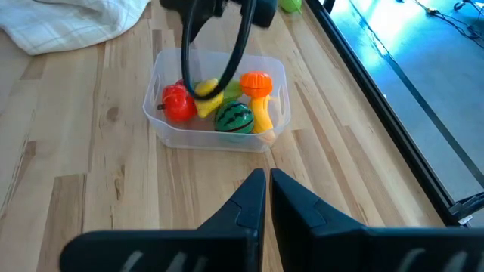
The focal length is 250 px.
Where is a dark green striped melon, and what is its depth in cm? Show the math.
Pixel: (234, 116)
Endpoints: (215, 117), (253, 117)
Size in the image = 253 − 215 = 38 px
Physical size ≈ 5.6 cm
Depth = focal length × physical size ÷ size in the image = 250 × 5.6 ÷ 38 = 36.8 cm
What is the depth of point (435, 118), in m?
2.026
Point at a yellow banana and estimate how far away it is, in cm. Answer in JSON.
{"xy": [206, 106], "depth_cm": 36.8}
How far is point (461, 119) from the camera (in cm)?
208.2
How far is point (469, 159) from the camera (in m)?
1.838
